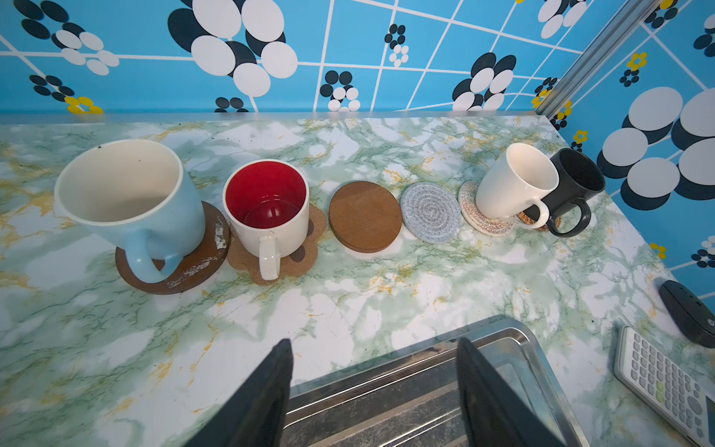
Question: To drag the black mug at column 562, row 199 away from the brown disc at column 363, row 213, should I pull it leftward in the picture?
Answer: no

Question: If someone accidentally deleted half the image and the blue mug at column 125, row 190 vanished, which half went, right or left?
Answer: left

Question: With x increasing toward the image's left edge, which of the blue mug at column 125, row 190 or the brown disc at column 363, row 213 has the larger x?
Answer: the blue mug

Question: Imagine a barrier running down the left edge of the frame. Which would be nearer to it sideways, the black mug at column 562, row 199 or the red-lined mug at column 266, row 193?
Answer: the red-lined mug

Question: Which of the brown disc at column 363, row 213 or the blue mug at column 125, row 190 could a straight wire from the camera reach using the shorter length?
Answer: the blue mug

